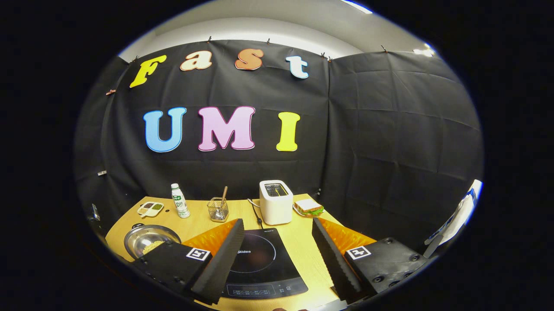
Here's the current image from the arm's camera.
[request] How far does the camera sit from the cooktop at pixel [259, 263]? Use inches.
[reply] 11.4 in.
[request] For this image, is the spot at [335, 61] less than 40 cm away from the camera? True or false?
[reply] False.
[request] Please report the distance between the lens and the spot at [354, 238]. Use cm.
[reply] 8.4 cm.
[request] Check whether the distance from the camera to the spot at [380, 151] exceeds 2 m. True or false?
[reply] False.
